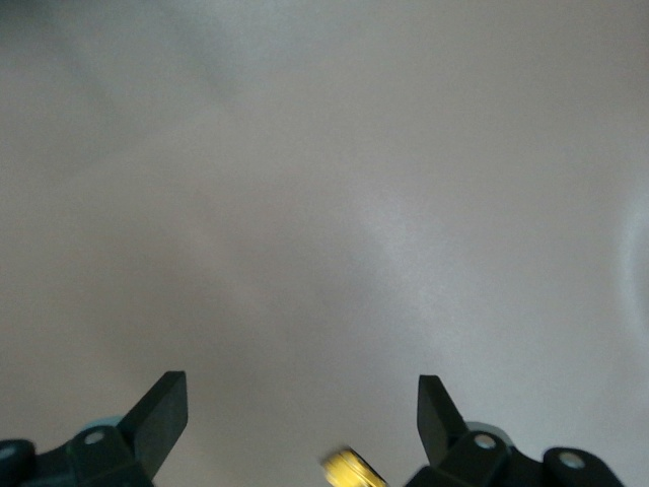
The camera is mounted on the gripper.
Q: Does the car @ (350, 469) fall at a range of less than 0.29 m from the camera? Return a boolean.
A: False
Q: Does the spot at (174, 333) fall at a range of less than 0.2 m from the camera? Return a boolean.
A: False
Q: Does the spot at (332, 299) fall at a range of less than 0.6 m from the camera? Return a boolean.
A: True
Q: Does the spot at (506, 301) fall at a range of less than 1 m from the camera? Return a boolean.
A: True
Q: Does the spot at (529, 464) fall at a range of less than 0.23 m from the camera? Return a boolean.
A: True
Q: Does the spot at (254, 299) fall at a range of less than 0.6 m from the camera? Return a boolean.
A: True
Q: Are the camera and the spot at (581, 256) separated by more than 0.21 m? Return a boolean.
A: True
